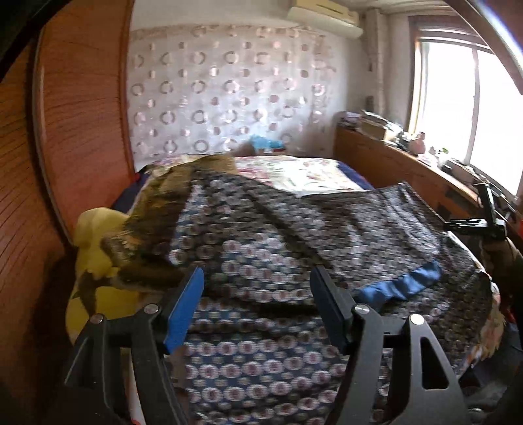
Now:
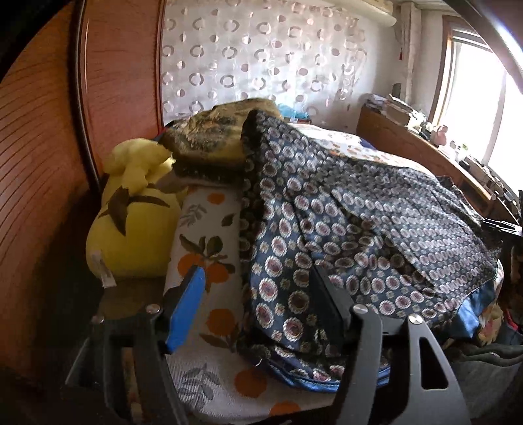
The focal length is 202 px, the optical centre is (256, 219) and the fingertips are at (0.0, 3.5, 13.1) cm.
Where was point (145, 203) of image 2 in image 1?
[111, 287]
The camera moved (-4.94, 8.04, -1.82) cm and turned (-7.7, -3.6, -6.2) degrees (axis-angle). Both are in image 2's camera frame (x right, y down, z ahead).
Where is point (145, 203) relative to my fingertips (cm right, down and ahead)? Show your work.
In image 1: (111, 287)
Lens distortion: too large to triangulate
Depth by eye ≈ 30.9 cm
Right of the camera ≈ -19.0 cm
Down from the camera ≈ -2.8 cm
From the fingertips = (right, down, depth) - fingertips = (-19.0, -2.8, 30.9) - (0.0, 3.5, 13.1) = (-19.0, -6.3, 17.8) cm
If I closed now, would that point be between the fingertips? no
